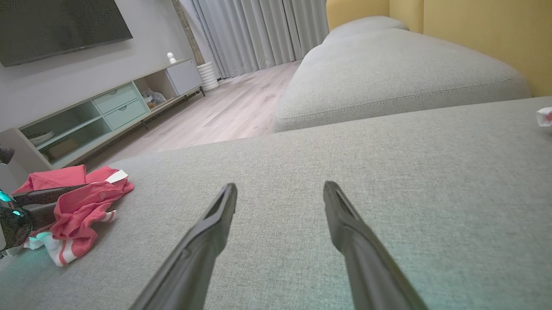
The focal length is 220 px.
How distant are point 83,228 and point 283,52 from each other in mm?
3665

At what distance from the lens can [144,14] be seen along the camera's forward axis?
262.7 cm

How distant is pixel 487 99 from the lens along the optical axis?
416mm

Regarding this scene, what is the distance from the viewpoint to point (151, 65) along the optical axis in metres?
2.657

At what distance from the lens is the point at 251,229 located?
0.175m

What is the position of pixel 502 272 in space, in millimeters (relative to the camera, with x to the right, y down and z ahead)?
(120, 62, 102)

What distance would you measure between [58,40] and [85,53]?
0.895 feet

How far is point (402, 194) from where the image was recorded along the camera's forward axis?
16.4 centimetres

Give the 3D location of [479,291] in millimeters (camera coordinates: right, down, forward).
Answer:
(104, 69, 98)

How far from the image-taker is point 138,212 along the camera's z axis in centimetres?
25.0

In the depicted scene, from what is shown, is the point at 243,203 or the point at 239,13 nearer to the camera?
the point at 243,203

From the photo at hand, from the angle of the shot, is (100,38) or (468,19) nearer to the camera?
(468,19)

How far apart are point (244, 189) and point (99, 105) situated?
2163 mm

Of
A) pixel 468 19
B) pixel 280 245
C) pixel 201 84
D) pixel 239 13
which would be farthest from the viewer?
pixel 239 13

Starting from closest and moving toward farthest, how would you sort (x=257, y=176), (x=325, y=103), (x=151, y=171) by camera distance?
(x=257, y=176)
(x=151, y=171)
(x=325, y=103)

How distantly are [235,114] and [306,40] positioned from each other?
213.8cm

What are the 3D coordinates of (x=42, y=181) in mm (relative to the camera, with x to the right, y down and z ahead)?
(-326, 37, 286)

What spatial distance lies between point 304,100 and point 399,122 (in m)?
0.298

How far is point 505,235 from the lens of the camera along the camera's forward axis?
0.117 m

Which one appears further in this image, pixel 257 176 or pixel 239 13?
pixel 239 13

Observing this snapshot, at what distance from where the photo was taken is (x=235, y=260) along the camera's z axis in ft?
0.507

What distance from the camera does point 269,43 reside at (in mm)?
3453

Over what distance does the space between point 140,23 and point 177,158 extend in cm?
301.1
